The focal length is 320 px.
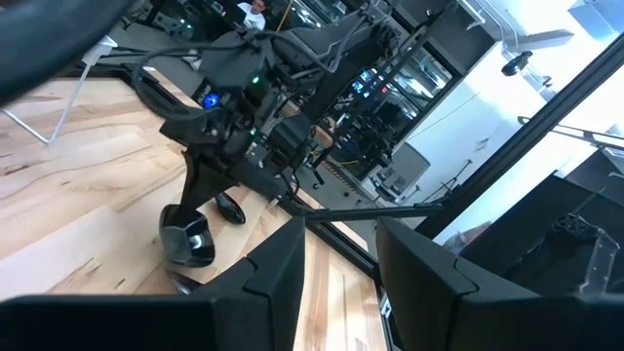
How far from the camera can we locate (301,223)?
10.1cm

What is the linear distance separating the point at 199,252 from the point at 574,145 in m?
4.122

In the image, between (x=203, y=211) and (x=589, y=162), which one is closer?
(x=203, y=211)

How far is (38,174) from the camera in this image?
353 millimetres

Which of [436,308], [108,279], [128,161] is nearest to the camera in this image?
[436,308]

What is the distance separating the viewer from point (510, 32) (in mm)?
3461

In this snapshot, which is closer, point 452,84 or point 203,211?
point 203,211

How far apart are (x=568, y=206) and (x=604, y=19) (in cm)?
166.1

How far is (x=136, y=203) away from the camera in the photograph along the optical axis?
42.1cm

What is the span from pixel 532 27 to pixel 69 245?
4.363 meters

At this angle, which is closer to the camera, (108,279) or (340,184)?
(108,279)

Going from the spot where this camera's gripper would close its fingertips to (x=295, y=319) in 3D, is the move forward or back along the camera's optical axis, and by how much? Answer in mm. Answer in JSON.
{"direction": "back", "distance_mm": 23}

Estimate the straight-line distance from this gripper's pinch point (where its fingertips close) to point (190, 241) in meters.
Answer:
0.310

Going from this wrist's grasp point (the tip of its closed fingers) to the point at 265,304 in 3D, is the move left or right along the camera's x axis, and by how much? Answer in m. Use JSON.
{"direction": "left", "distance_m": 0.019}

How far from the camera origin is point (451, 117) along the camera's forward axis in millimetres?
3666

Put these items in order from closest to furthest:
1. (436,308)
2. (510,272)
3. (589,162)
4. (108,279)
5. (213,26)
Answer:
(436,308) → (108,279) → (510,272) → (589,162) → (213,26)

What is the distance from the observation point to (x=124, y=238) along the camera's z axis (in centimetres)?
36.7

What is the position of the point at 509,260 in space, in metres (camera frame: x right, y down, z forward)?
(1.386, 0.581, 2.219)

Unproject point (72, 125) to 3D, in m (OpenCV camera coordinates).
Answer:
(-0.349, -0.077, 0.451)

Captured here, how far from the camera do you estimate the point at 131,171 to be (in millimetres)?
463

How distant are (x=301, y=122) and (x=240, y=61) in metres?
0.320

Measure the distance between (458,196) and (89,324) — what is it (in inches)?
28.25

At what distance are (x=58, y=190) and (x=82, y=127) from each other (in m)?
0.153

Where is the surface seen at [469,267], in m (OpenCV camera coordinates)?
(0.034, 0.020, 0.069)

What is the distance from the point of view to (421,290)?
72 mm

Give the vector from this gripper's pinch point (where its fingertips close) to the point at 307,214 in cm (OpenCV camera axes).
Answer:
(-2.5, 6.4, 61.6)

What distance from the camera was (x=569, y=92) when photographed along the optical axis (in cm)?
59.0
